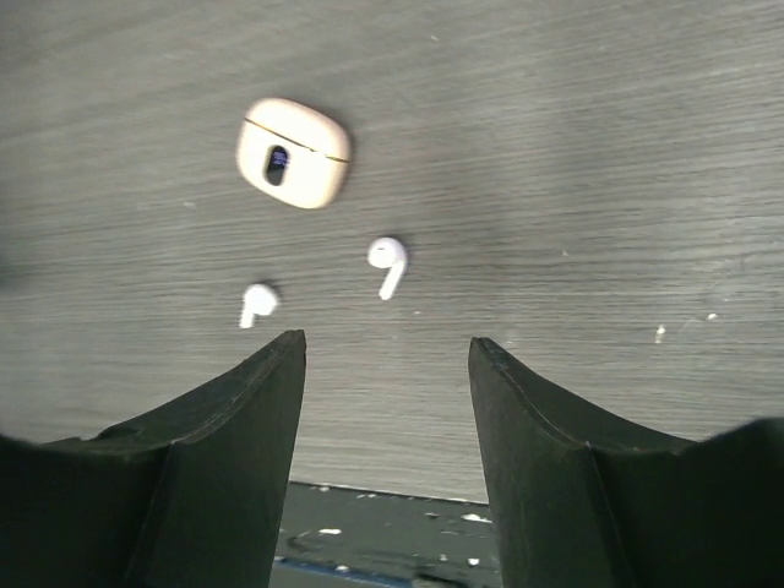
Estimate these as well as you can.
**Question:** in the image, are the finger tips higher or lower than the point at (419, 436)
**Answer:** higher

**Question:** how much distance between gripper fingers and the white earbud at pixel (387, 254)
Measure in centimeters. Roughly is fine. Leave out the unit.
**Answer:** 9

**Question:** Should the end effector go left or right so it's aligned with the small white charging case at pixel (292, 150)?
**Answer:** left

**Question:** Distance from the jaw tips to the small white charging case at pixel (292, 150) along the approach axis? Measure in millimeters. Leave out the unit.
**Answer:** 106

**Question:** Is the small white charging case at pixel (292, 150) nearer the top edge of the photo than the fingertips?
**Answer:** yes

